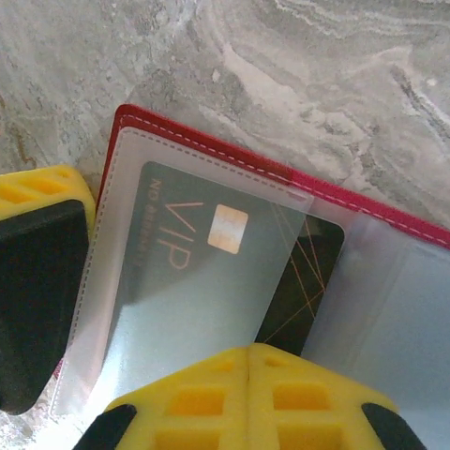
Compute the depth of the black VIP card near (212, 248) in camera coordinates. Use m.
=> 0.103
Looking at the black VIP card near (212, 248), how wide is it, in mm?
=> 60
